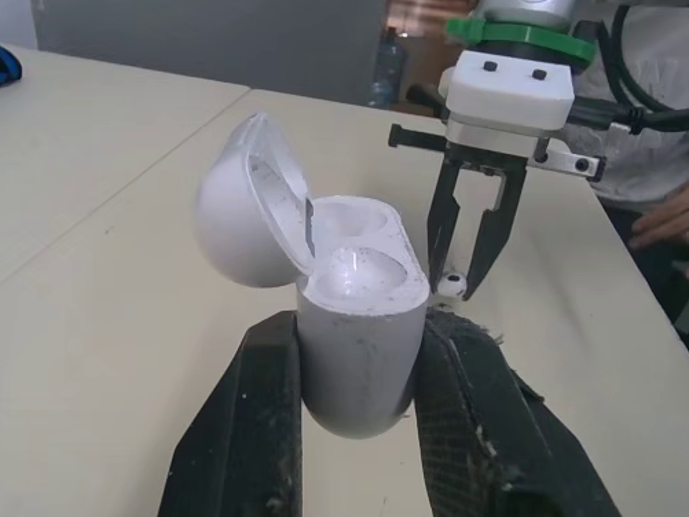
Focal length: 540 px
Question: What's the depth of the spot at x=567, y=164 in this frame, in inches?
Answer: 11.1

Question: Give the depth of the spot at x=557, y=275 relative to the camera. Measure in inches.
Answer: 14.9

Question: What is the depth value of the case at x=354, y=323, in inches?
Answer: 3.0

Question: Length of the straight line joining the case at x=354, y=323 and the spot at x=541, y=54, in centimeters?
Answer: 23.7

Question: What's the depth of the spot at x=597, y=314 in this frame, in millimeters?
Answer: 346

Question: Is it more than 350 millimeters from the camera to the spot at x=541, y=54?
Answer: No

